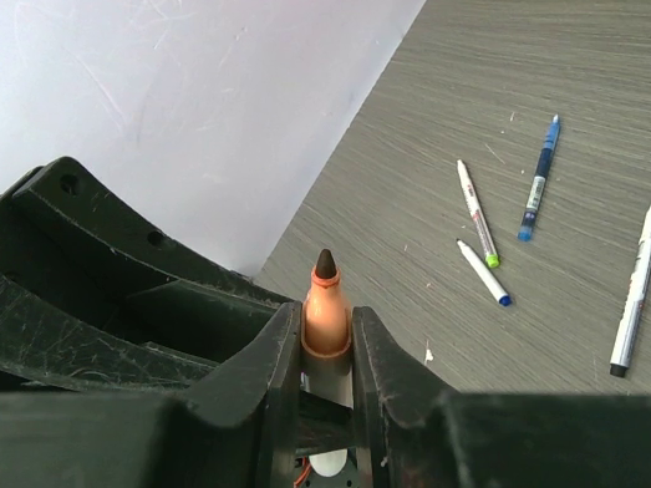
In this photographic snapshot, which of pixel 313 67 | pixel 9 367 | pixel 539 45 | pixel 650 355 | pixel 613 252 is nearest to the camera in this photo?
pixel 9 367

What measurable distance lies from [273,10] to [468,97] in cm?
28.0

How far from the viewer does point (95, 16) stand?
54.8cm

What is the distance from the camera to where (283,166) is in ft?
2.39

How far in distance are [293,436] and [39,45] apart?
594mm

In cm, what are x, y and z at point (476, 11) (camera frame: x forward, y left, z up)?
(57.3, -17.7, 27.2)

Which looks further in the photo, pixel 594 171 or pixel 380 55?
pixel 380 55

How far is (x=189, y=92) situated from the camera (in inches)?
24.70

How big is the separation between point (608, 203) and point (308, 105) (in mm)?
443

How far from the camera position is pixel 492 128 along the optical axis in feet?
1.60

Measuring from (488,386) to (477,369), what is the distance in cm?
1.8

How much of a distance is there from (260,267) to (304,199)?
155 mm

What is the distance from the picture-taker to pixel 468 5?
0.59 meters

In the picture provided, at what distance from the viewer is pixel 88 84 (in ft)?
1.88

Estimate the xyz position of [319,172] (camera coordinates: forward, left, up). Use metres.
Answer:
(0.761, 0.009, 0.110)

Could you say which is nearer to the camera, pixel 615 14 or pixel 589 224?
pixel 589 224

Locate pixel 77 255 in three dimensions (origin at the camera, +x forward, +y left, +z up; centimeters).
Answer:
(16.4, 8.3, -0.4)

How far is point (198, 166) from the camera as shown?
674 millimetres

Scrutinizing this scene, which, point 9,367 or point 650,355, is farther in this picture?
point 650,355

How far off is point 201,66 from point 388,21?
0.909 ft

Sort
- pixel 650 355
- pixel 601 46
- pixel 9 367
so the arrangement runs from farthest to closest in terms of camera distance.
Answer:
pixel 601 46, pixel 650 355, pixel 9 367

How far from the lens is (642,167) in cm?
36.6

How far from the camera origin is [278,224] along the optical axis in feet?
2.52
